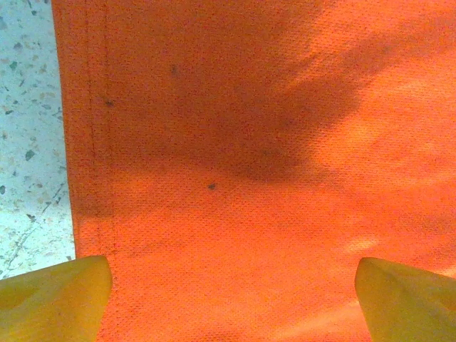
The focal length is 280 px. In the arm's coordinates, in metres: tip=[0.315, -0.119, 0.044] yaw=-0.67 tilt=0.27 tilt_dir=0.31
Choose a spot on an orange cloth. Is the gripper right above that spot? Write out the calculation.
Orange cloth: pixel (258, 145)
Where the gripper would land: (221, 232)
Offset right in the image ≈ 0.016 m
Offset up in the image ≈ 0.037 m
Image right, in the arm's axes = (cos(yaw), sin(yaw)) = (cos(-0.67), sin(-0.67)) = (0.784, -0.621)
Image up, in the arm's axes = (-sin(yaw), cos(yaw)) = (0.621, 0.784)
Move = offset right · image right + offset up · image up = 0.016 · (0.784, -0.621) + 0.037 · (0.621, 0.784) = (0.036, 0.019) m
Target = tip + move = (0.315, -0.119) + (0.036, 0.019) = (0.351, -0.100) m
Distance to move = √(0.036² + 0.019²) = 0.041 m
Lined up (within 0.02 m)? 0.041 ≥ 0.02, so no
